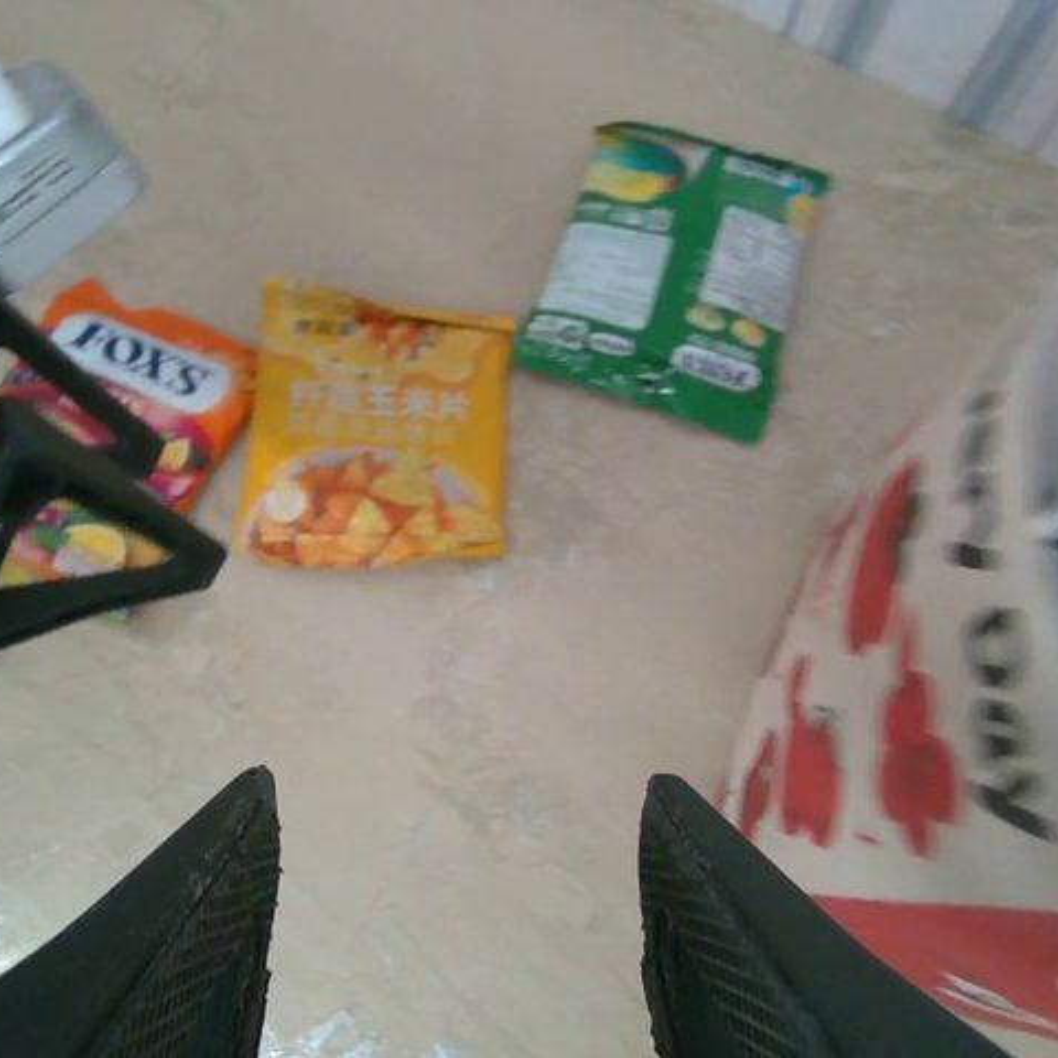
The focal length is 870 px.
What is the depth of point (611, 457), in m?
0.446
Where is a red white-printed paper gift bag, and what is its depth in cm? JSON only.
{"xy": [929, 776], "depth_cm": 18.8}
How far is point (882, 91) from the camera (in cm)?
52.5
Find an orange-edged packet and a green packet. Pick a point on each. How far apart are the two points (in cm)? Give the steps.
Orange-edged packet: pixel (380, 397), depth ~ 44.1 cm
Green packet: pixel (664, 307), depth ~ 44.6 cm
Offset across the image ~ 15.3 cm
Depth offset = 44.6 - 44.1 = 0.5 cm
Straight-line distance = sqrt(offset across the image**2 + depth offset**2) = sqrt(15.3**2 + 0.5**2) = 15.3 cm
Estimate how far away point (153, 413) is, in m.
0.435
